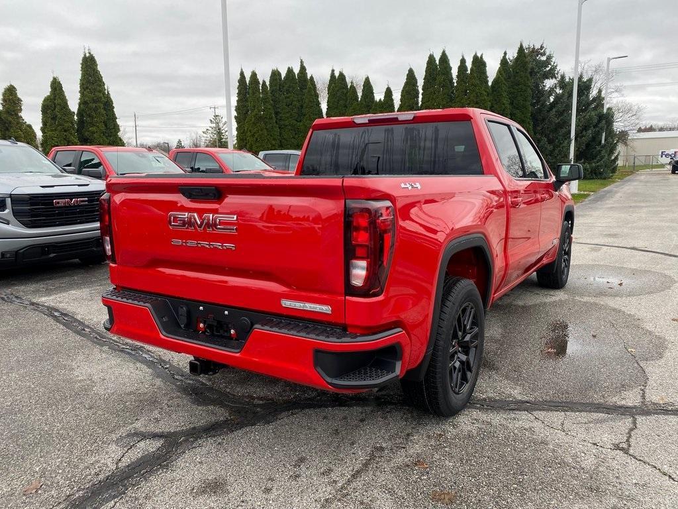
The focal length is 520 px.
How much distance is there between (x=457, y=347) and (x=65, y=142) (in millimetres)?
25933

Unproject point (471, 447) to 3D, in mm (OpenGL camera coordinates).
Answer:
(728, -1060, -2873)

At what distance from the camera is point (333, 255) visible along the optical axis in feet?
7.82

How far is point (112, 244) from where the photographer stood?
3252 mm

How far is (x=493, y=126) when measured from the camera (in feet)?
13.9

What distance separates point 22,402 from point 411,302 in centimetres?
274

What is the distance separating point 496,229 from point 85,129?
25820mm

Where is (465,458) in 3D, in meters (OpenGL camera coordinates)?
(0.67, -1.08, -2.77)

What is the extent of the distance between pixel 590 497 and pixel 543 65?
3041cm

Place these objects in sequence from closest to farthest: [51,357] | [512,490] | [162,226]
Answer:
[512,490] < [162,226] < [51,357]

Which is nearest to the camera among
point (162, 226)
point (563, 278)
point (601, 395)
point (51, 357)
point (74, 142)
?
point (162, 226)

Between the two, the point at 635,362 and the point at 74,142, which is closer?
the point at 635,362

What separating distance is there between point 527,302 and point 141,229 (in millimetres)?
4341

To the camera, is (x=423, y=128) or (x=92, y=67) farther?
(x=92, y=67)

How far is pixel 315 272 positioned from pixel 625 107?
6927 cm

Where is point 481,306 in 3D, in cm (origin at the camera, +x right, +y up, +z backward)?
(91, -33, -335)

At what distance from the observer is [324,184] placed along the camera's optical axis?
7.75 feet

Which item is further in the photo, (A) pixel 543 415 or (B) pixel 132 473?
(A) pixel 543 415

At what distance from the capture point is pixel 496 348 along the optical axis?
14.5ft

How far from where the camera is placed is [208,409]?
3348 mm

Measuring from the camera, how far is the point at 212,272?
2.83m

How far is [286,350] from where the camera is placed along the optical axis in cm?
248

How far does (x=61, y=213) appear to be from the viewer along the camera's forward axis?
696 centimetres
